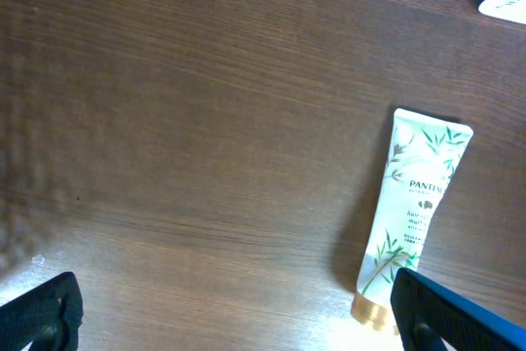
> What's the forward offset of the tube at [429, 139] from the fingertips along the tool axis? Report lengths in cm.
21 cm
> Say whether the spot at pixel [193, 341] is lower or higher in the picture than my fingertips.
Lower
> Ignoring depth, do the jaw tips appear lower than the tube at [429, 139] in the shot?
Yes
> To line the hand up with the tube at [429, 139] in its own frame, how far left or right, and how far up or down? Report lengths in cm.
Right 18 cm; down 3 cm
